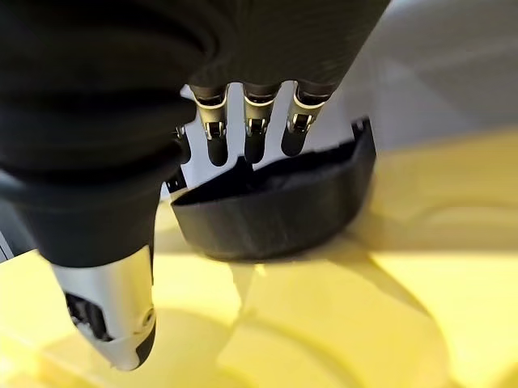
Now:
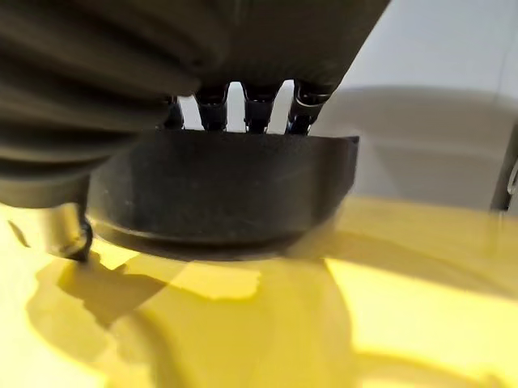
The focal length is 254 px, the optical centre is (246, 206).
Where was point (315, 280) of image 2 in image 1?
[418, 310]
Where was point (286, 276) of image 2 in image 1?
[391, 312]
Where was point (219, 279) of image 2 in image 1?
[339, 330]
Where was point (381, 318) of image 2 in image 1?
[488, 335]
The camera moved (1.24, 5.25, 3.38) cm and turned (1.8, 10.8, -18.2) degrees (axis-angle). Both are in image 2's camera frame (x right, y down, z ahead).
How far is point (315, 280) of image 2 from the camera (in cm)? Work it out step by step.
In image 1: (418, 310)
Lens distortion: small
Without the rotation = (418, 310) rotated by (-1.8, -10.8, 18.2) degrees = (321, 348)
Parallax in y = 348 - 280 = 68 px
Pixels from centre = 348 - 206 = 142 px
Depth = (focal length · move down - pixels from centre · move ahead) / parallax = (254 · 5.25 - 142 · 3.38) / 68 = (1333.5 - 479.96) / 68 = 853.54 / 68 = 12.6 cm
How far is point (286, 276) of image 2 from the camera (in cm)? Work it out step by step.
In image 1: (391, 312)
Lens distortion: small
Without the rotation = (391, 312) rotated by (-1.8, -10.8, 18.2) degrees = (298, 344)
Parallax in y = 344 - 276 = 68 px
Pixels from centre = 344 - 206 = 138 px
Depth = (focal length · move down - pixels from centre · move ahead) / parallax = (254 · 5.25 - 138 · 3.38) / 68 = (1333.5 - 466.44) / 68 = 867.06 / 68 = 12.8 cm
